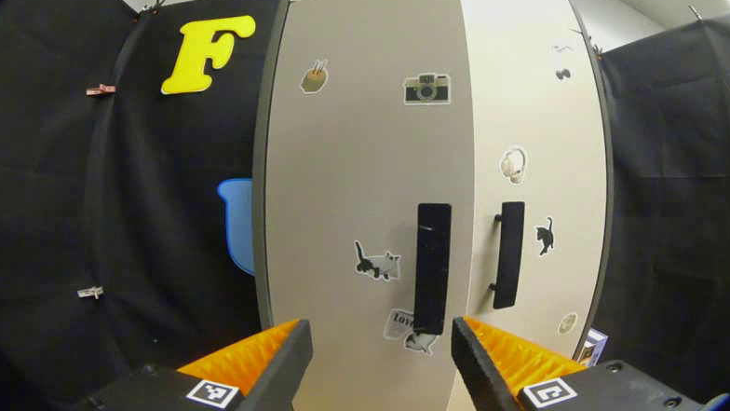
How far off is the tall pale shoe cabinet at x=532, y=152 from whoever took this picture?
A) 71.4 cm B) 100.1 cm C) 36.3 cm D) 50.9 cm
Answer: C
If I drew a straight line from the spot at pixel x=538, y=372 to the tall pale shoe cabinet at x=532, y=152, how long would it be?
A) 71.4 cm B) 36.4 cm
Answer: B
Compute the depth of the spot at pixel x=388, y=348 in camera coordinates.
A) 16.2 cm B) 33.4 cm
Answer: B
